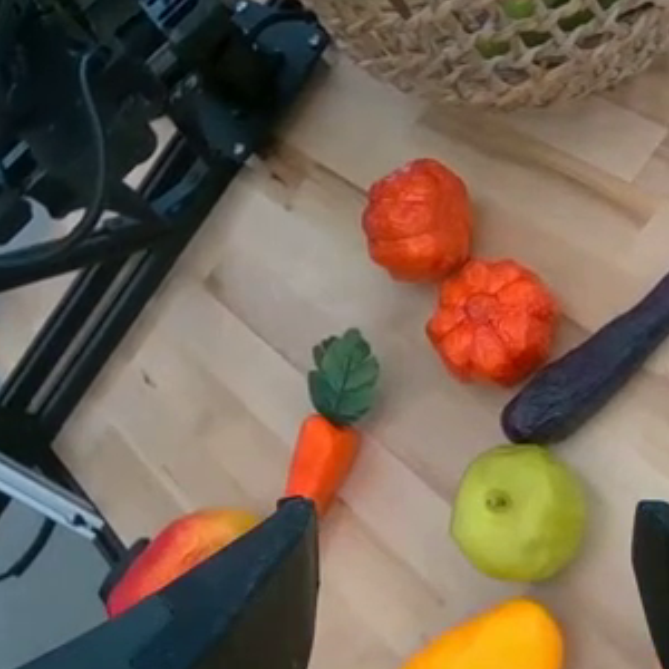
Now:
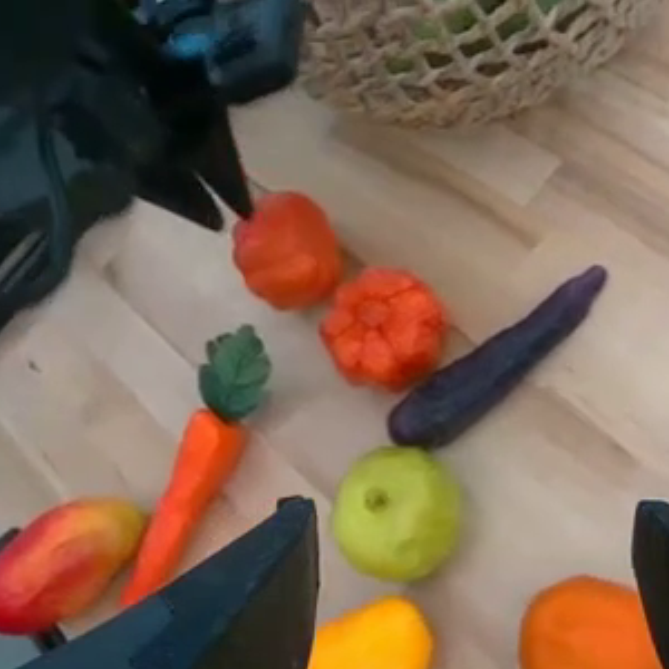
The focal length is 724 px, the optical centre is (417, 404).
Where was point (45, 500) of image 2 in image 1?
[170, 512]
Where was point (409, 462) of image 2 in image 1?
[528, 460]
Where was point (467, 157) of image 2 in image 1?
[566, 135]
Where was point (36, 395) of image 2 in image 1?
[153, 409]
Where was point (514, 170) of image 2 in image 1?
[616, 145]
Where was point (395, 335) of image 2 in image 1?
[505, 329]
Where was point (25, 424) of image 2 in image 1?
[145, 438]
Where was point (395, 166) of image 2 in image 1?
[490, 152]
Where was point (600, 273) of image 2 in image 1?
out of view
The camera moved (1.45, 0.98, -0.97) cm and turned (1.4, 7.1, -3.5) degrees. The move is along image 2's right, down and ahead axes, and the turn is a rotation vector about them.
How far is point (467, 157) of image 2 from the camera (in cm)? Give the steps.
Match in image 1: (566, 135)
Lens distortion: small
Without the rotation = (566, 135) rotated by (-1.4, -7.1, 3.5) degrees = (489, 166)
Parallax in x = 489 - 467 = 22 px
Pixels from centre = 489 - 417 = 72 px
Depth = (focal length * move right - pixels from centre * move ahead) / parallax = (724 * 1.45 - 72 * (-0.97)) / 22 = (1049.8 - (-69.84)) / 22 = 1119.64 / 22 = 50.9 cm
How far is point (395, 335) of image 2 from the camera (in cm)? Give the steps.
Match in image 1: (505, 329)
Lens distortion: small
Without the rotation = (505, 329) rotated by (-1.4, -7.1, 3.5) degrees = (419, 350)
Parallax in x = 419 - 395 = 24 px
Pixels from centre = 419 - 417 = 2 px
Depth = (focal length * move right - pixels from centre * move ahead) / parallax = (724 * 1.45 - 2 * (-0.97)) / 24 = (1049.8 - (-1.94)) / 24 = 1051.74 / 24 = 43.8 cm
